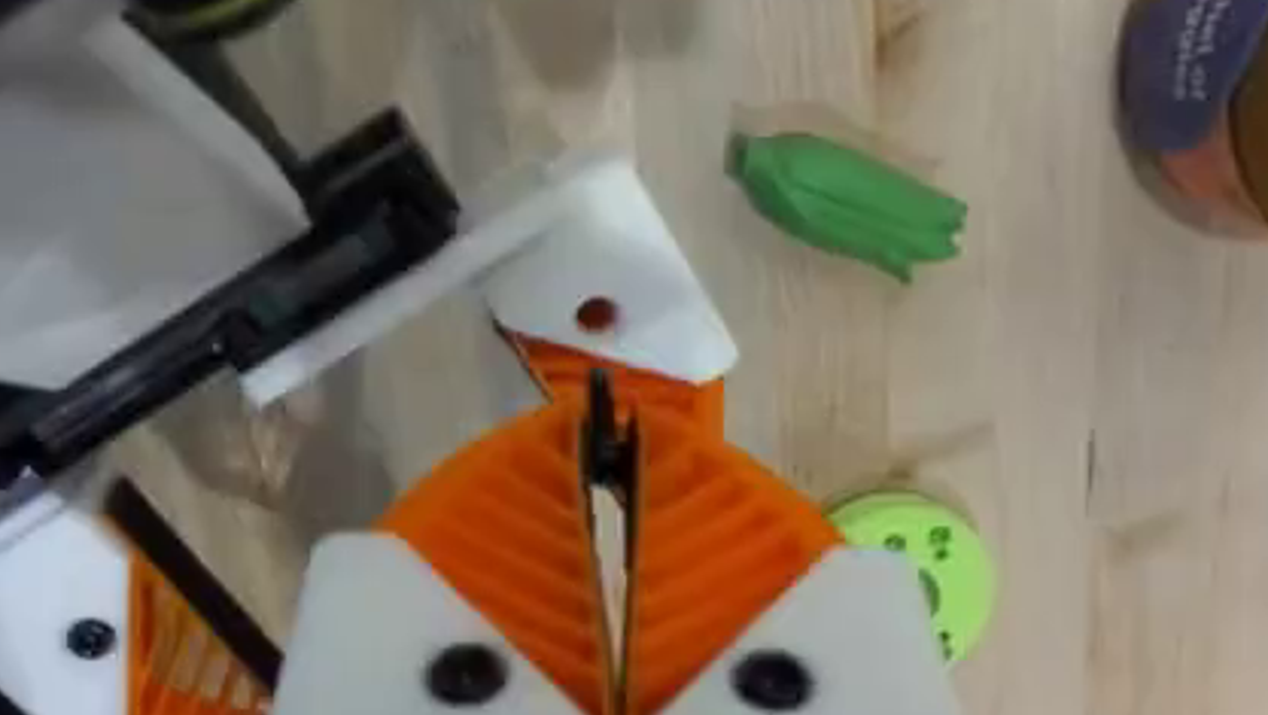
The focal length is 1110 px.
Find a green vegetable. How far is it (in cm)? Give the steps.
Location: (837, 196)
Edge pixels: (731, 157), (957, 247)
Apparent size = sqrt((957 - 731)^2 + (247 - 157)^2) = 243 px
True size ≈ 9.1 cm
Distance = focal length * true size / apparent size = 1110 * 9.1 / 243 = 41.6 cm
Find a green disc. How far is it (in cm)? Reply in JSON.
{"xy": [892, 521], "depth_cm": 45.0}
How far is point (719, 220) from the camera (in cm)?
41.8
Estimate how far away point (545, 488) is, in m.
0.174
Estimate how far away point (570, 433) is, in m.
0.181
